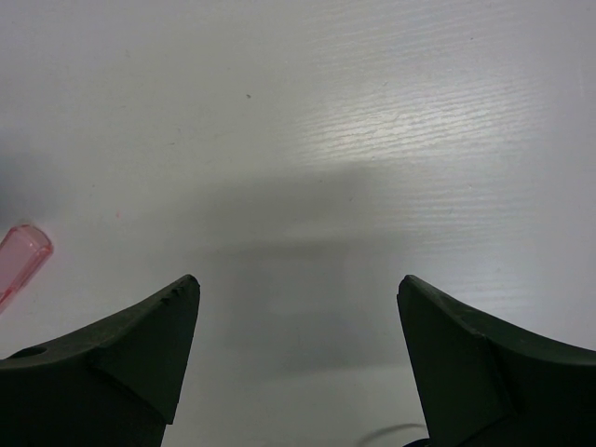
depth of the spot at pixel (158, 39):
21.5 cm
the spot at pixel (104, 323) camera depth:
9.5 cm
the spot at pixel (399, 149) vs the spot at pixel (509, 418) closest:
the spot at pixel (509, 418)
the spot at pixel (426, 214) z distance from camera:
21.0 cm
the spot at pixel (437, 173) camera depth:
20.6 cm
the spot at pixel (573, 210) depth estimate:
19.9 cm
